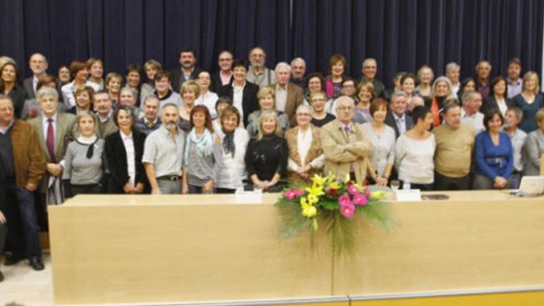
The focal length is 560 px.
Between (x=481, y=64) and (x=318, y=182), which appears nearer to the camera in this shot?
(x=318, y=182)

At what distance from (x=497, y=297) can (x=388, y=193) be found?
854 millimetres

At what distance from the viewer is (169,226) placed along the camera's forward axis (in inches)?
118

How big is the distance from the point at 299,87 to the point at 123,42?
218 centimetres

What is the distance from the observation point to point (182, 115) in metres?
4.43

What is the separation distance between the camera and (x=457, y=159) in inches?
170

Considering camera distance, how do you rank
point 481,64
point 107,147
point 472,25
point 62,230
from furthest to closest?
point 472,25 → point 481,64 → point 107,147 → point 62,230

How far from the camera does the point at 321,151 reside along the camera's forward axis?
4.18 meters

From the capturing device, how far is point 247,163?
408 centimetres

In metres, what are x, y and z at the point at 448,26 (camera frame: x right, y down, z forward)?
(2.11, -1.51, 6.78)

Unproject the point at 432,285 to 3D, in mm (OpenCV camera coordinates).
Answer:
(918, 756, 3218)

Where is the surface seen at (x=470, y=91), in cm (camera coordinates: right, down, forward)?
(173, -54, 494)

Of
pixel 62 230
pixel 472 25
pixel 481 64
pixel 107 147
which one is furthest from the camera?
pixel 472 25

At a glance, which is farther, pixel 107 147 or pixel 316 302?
pixel 107 147

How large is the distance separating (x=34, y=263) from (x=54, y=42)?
113 inches

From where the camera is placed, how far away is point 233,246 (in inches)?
120

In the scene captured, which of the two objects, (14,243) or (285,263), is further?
(14,243)

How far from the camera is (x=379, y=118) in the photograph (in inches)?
172

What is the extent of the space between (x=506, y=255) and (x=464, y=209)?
394 mm

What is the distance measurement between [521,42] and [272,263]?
17.3ft

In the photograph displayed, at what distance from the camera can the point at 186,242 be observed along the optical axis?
3.02 metres

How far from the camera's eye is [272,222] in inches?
121

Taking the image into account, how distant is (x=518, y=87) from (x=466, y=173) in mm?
2060
